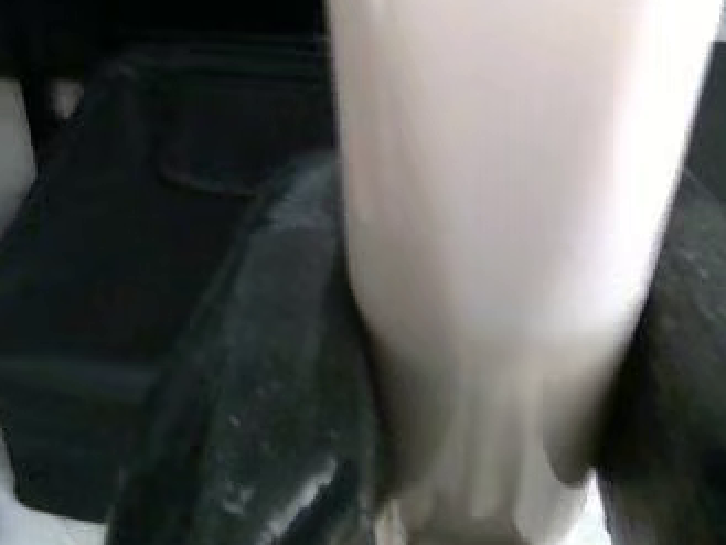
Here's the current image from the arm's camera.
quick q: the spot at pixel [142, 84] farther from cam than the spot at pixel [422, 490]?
Yep.
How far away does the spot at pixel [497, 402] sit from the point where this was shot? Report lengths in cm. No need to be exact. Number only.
7
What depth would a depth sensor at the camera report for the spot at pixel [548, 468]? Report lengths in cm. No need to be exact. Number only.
7
